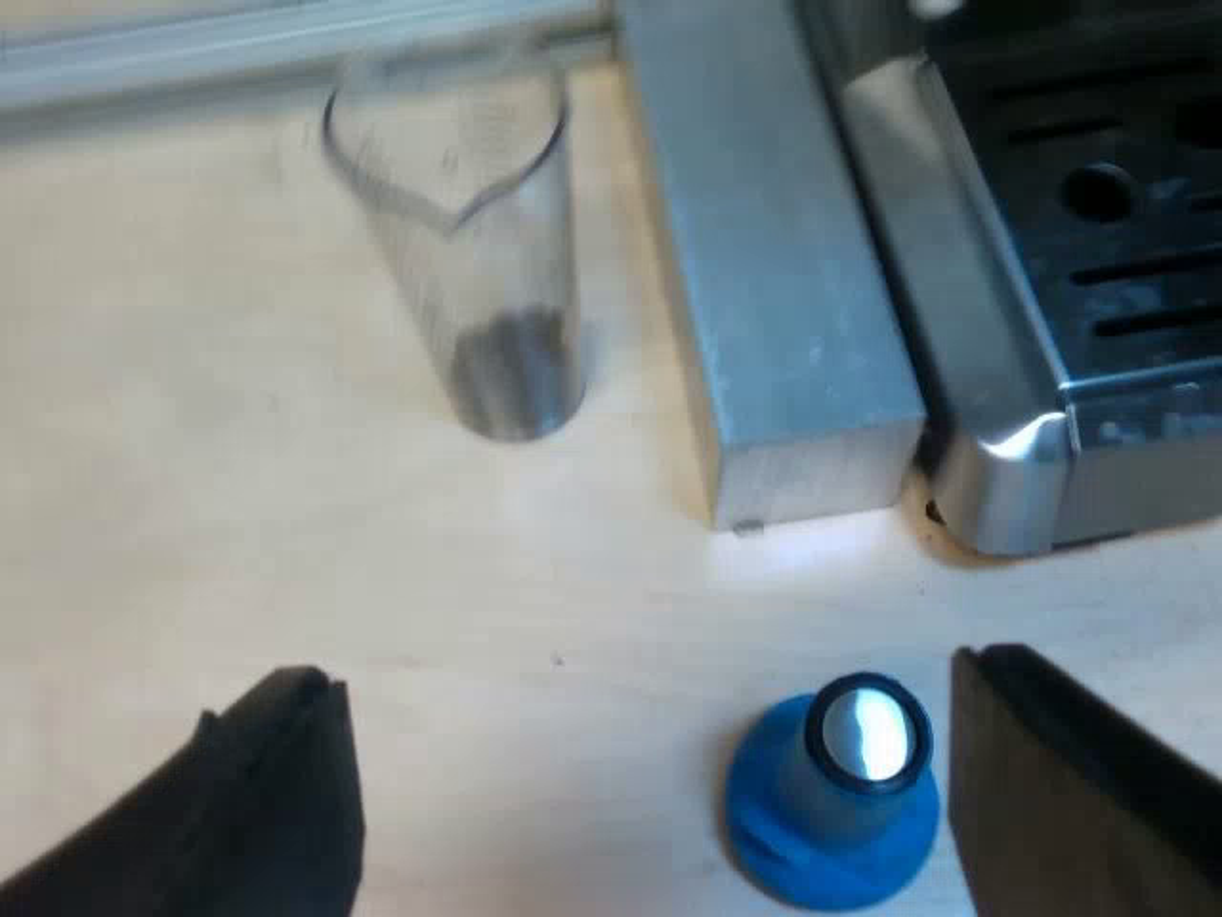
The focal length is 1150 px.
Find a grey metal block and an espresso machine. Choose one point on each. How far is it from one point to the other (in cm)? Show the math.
Grey metal block: pixel (774, 287), depth ≈ 29.3 cm
Espresso machine: pixel (1068, 287), depth ≈ 28.0 cm
Offset in the image plane ≈ 6.9 cm
Depth offset = 29.3 − 28.0 = 1.3 cm
Distance = √(offset in the image plane² + depth offset²) = √(6.9² + 1.3²) = 7.0 cm
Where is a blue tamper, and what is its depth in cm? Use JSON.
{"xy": [833, 795], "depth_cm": 22.1}
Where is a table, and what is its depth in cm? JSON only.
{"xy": [230, 537], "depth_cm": 32.0}
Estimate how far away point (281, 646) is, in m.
0.304
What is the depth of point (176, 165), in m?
0.386
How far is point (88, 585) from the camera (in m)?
0.315
